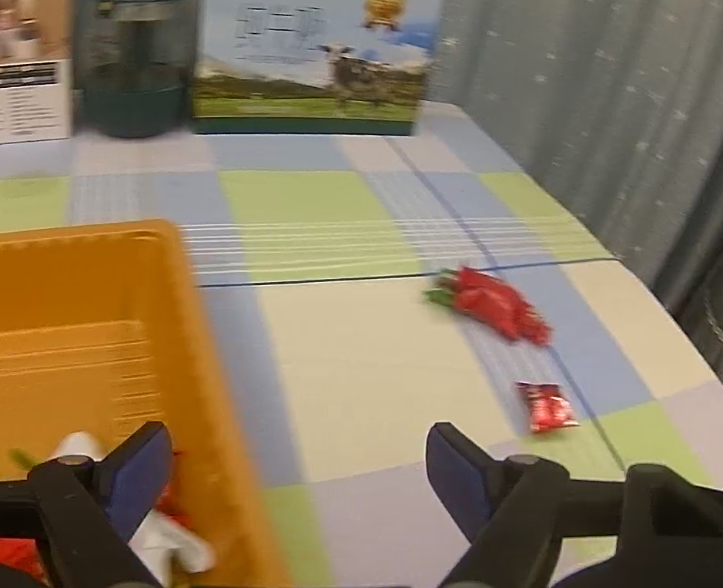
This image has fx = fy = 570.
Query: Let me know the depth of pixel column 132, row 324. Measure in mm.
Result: ~376 millimetres
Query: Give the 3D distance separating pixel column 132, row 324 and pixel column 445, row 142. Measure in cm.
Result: ~49.0 centimetres
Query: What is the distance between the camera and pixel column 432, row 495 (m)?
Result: ~0.325 metres
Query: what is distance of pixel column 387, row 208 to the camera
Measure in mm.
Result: ~563 millimetres
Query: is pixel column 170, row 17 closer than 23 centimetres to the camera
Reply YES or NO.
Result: NO
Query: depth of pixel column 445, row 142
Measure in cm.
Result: ~72.4 centimetres
